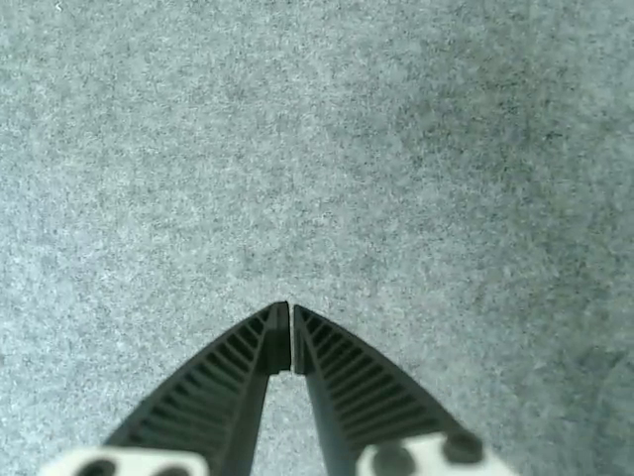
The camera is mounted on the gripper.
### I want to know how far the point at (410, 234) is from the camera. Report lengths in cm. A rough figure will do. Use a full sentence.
The distance between the lens and the point at (410, 234) is 24 cm.

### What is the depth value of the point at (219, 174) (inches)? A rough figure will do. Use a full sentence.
The distance from the camera to the point at (219, 174) is 9 in.

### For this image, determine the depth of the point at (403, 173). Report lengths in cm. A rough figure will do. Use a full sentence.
In this image, the depth of the point at (403, 173) is roughly 24 cm.

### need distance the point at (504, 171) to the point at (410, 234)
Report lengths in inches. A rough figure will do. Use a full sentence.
The vector from the point at (504, 171) to the point at (410, 234) has a length of 2 in.

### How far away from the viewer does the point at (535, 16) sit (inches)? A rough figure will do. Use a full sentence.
In camera coordinates, the point at (535, 16) has a depth of 9 in.

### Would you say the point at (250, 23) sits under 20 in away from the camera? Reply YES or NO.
YES

